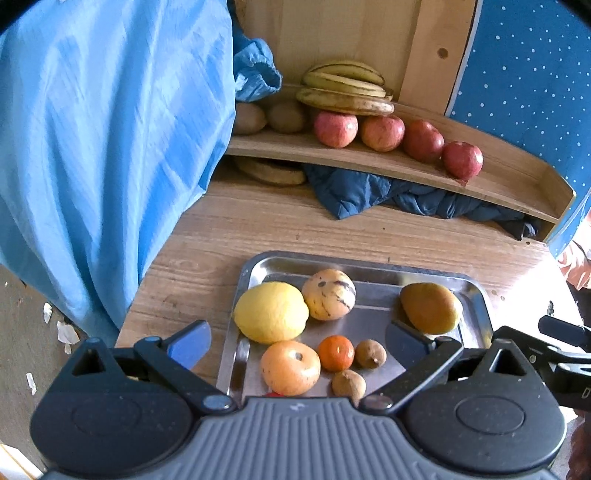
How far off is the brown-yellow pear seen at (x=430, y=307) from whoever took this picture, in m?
~0.236 m
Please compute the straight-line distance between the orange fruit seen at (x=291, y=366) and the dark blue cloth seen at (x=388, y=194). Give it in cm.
~27.4 cm
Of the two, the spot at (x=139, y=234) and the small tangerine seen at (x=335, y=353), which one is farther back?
the spot at (x=139, y=234)
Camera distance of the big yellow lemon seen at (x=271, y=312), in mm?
~211 mm
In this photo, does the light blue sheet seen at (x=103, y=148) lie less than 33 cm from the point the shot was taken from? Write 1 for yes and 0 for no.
1
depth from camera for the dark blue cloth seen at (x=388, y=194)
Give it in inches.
~14.3 in
